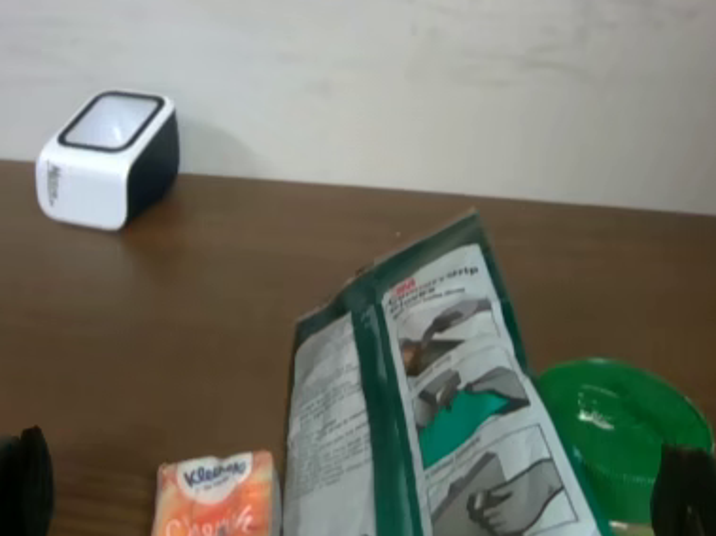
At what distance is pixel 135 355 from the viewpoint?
383 millimetres

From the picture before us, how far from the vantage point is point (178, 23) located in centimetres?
56.4

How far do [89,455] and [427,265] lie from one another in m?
0.206

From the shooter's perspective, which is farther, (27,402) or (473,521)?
(27,402)

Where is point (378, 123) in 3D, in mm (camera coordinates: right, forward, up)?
(20, 598, 142)

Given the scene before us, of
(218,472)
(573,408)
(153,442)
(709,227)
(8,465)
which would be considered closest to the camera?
(8,465)

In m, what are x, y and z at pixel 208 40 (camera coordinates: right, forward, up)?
(-0.142, 0.570, 0.216)

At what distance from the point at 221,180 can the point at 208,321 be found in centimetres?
24.7

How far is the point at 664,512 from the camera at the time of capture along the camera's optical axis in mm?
94

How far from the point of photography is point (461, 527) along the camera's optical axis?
0.703 ft

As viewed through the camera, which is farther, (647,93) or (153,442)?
(647,93)

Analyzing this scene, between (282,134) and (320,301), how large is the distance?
23.3 centimetres

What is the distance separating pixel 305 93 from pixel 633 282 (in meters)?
0.339

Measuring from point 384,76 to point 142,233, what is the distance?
0.264 m

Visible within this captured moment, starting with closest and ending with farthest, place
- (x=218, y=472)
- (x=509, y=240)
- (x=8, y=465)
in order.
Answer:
1. (x=8, y=465)
2. (x=218, y=472)
3. (x=509, y=240)

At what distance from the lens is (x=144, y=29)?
1.866 ft

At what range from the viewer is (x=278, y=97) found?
0.593 metres

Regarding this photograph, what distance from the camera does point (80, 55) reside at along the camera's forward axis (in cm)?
58.7

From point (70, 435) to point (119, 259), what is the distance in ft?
0.620

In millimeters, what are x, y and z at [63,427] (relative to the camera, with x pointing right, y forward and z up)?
(-160, 328, -86)

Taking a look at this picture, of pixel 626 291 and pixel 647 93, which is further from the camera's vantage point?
pixel 647 93

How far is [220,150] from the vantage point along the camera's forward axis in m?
0.626

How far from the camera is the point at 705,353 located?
1.376 ft
